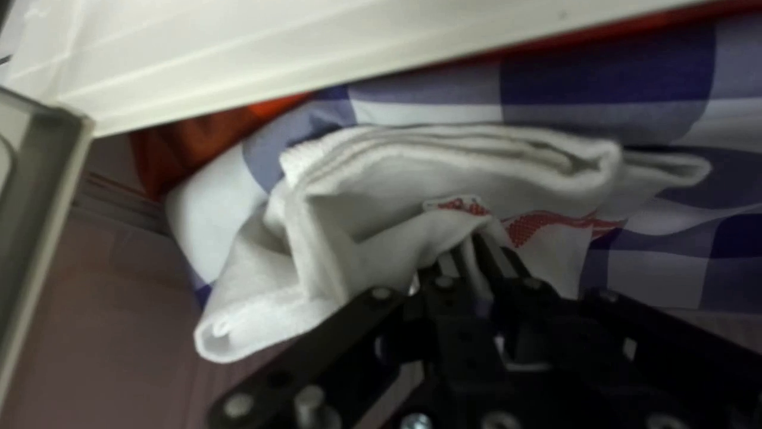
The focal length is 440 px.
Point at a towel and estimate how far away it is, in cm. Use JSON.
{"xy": [345, 231], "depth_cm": 13.4}
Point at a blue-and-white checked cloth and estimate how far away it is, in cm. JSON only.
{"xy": [659, 91], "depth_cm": 9.4}
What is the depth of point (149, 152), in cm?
16.5
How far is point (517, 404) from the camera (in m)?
0.075
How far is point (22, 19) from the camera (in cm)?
14.3
